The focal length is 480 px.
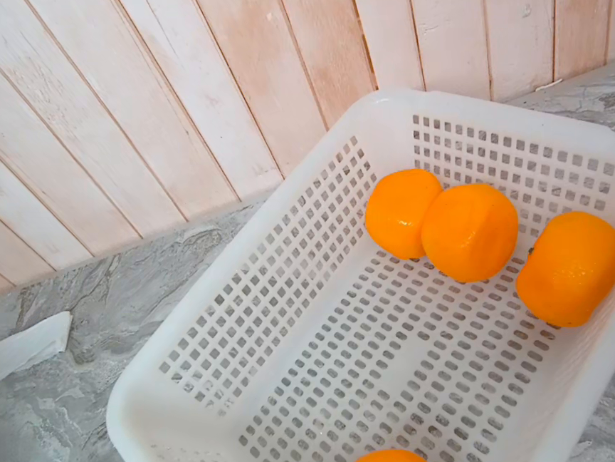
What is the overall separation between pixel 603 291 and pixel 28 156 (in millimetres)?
591

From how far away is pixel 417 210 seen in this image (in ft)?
1.307

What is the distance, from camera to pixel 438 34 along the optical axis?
1.608 ft

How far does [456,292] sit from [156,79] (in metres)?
0.365

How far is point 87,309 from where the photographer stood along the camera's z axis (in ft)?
1.825

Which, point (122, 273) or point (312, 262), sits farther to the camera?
point (122, 273)

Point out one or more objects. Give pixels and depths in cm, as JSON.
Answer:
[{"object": "white basket", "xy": [184, 364], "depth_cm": 36.3}]

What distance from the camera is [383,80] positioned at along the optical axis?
1.711 feet

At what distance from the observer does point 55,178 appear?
1.941 ft

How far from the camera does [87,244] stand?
66.3 cm

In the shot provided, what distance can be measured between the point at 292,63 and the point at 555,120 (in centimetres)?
27.0

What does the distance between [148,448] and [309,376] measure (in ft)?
0.462

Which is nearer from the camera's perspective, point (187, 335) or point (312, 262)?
point (187, 335)

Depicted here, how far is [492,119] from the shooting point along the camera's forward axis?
368 millimetres

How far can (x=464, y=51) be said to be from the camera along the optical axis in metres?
0.500

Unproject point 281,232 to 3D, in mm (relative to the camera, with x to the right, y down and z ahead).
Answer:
(-21, 2, 398)

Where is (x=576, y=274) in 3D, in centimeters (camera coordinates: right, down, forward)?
(17.5, 2.7, 30.1)

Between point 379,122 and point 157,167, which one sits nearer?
point 379,122
